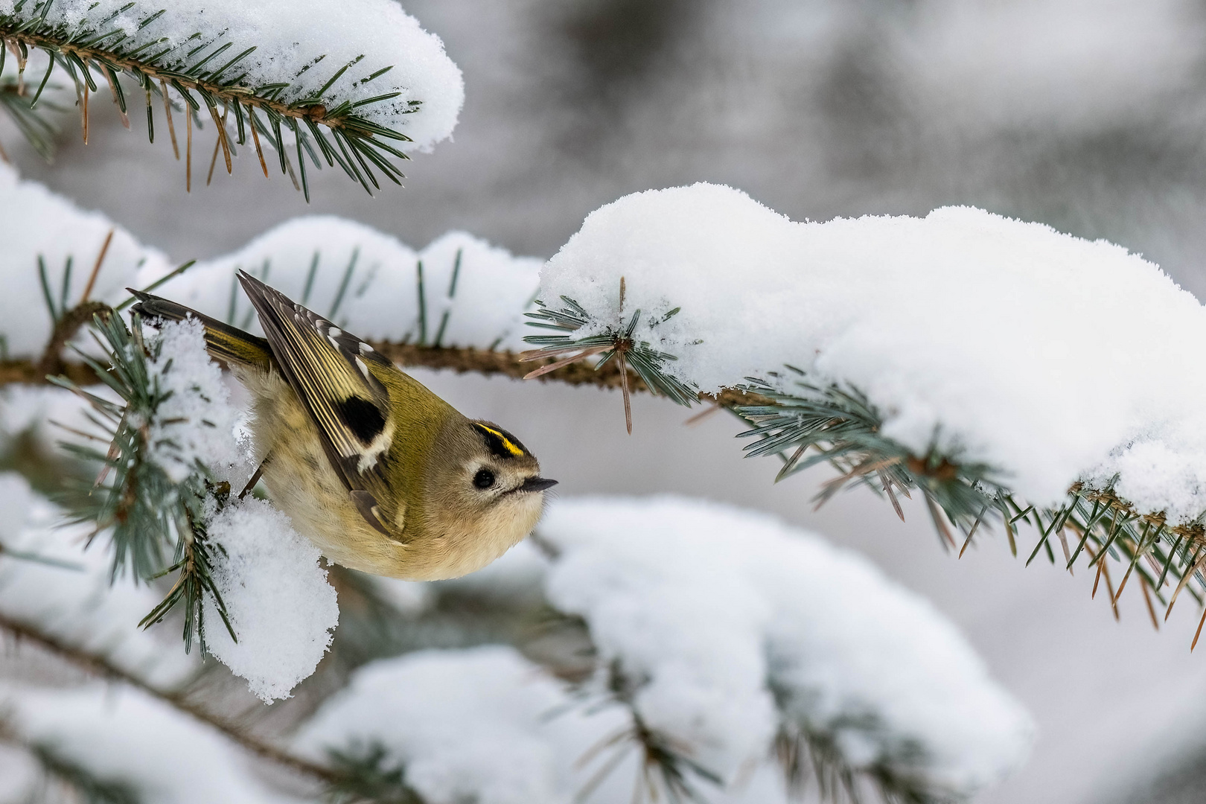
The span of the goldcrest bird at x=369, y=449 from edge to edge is 39mm.
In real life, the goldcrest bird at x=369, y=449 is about 93mm long.
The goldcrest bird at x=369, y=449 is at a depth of 213mm.
